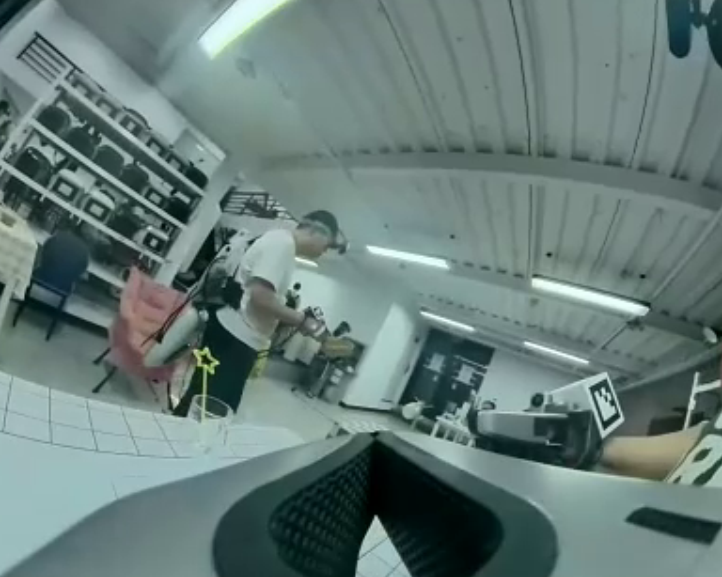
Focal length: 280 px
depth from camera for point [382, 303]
About 5.1 m.

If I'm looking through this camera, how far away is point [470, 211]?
About 2.8 m.

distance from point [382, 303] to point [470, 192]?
About 2.9 m.

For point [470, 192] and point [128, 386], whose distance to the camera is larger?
Point [470, 192].

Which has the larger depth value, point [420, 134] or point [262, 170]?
Point [262, 170].

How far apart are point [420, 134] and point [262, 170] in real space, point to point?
About 2.3 m.

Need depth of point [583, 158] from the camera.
About 1.6 m.

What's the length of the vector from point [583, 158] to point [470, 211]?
About 1.3 m.

